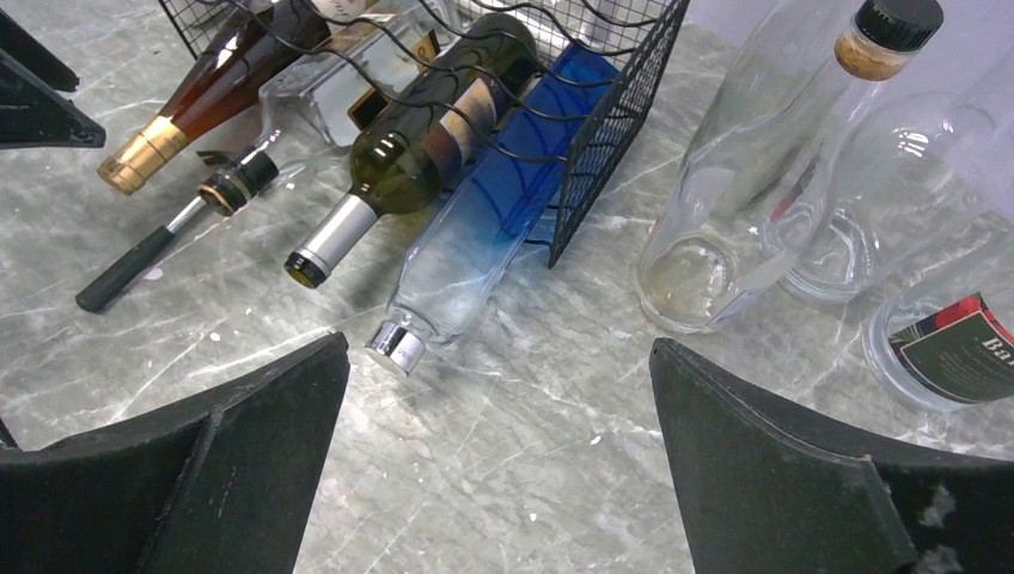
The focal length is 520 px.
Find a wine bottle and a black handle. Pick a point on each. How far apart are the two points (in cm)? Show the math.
Wine bottle: at (416, 144), depth ≈ 38.1 cm
Black handle: at (139, 257), depth ≈ 40.0 cm
Offset across the image ≈ 23.5 cm
Depth offset = 40.0 - 38.1 = 1.9 cm
Straight-line distance = √(offset across the image² + depth offset²) = √(23.5² + 1.9²) = 23.6 cm
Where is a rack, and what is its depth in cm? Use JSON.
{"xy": [614, 30], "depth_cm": 44.9}
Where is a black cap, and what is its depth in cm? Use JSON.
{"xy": [906, 35], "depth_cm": 19.7}
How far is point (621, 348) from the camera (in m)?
0.400
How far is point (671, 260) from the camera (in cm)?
35.9
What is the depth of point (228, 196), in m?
0.362
